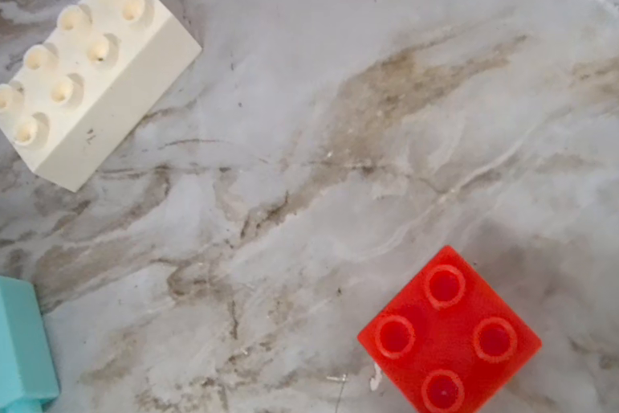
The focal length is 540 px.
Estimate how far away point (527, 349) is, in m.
0.12
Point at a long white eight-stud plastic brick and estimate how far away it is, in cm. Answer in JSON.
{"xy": [118, 50], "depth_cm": 16.8}
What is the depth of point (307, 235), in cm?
16.3
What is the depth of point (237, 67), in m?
0.18
